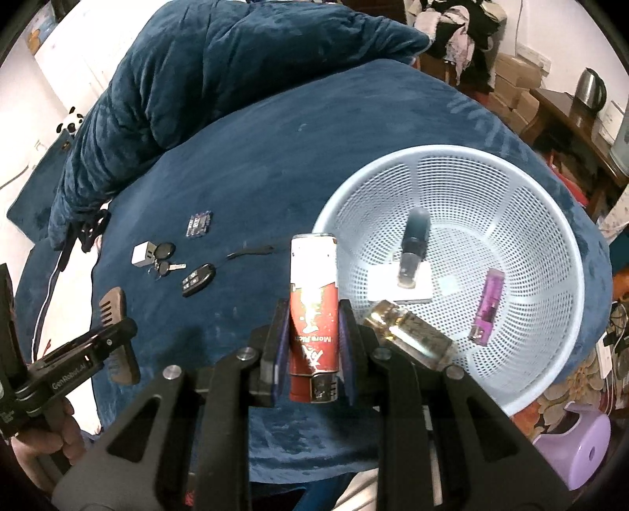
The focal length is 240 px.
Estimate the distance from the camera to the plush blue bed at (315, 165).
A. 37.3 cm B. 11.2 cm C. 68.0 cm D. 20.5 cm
A.
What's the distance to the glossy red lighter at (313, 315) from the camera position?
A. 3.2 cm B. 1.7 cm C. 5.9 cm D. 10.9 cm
D.
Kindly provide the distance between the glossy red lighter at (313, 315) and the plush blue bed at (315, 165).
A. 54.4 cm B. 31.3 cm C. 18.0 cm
B.
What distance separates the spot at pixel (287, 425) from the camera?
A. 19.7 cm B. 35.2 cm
A.
